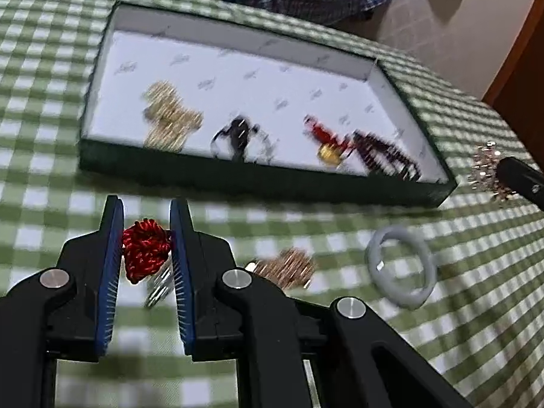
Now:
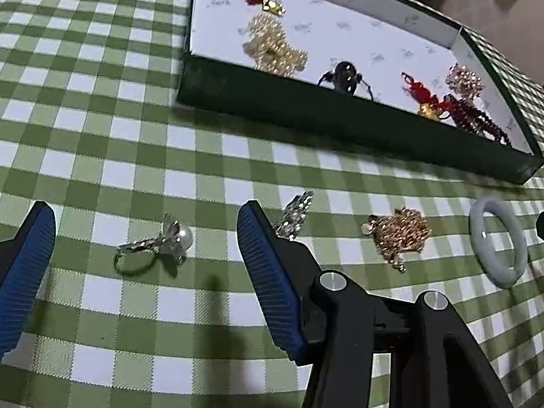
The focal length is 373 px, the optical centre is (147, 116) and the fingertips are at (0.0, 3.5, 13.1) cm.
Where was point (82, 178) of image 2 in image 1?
[0, 243]
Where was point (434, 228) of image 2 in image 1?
[323, 264]
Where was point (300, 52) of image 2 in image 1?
[196, 112]
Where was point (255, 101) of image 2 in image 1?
[146, 170]
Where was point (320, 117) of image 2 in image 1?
[205, 177]
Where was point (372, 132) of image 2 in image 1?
[258, 185]
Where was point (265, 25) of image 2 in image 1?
[161, 92]
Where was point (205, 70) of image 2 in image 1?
[98, 146]
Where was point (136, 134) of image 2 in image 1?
[44, 201]
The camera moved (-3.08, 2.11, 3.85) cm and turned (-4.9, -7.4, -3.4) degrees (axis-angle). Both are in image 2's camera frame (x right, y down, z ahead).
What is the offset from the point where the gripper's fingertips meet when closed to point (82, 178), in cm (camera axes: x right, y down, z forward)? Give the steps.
Match in image 1: (0, 243)
Lens distortion: too large to triangulate
Depth: about 16.5 cm
Right of the camera = (x - centre x) * depth / focal length = (82 - 147) * 16.5 / 373 = -2.9 cm
Down from the camera = (y - centre y) * depth / focal length = (178 - 116) * 16.5 / 373 = 2.7 cm
Offset = (right, down, depth) - fingertips = (-2.9, 2.7, 16.5) - (0.0, 3.5, 13.1) = (-2.9, -0.8, 3.4) cm
Between the fingers? no
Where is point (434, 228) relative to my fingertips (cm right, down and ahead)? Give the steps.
Match in image 1: (323, 264)
Lens distortion: too large to triangulate
Depth: about 16.3 cm
Right of the camera: about 16.8 cm
Down from the camera: about 6.6 cm
Offset = (right, down, depth) - fingertips = (16.8, 6.6, 16.3) - (0.0, 3.5, 13.1) = (16.8, 3.1, 3.2) cm
Between the fingers? no
